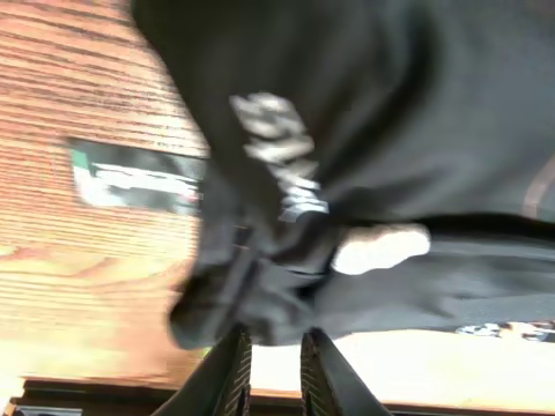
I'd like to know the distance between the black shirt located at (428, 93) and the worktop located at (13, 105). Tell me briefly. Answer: Around 12 cm.
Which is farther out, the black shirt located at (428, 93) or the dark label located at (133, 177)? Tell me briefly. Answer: The dark label is more distant.
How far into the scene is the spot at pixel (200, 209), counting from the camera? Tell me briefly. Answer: The camera is 15 cm from the spot at pixel (200, 209).
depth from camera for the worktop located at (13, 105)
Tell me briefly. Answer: Approximately 11 cm.
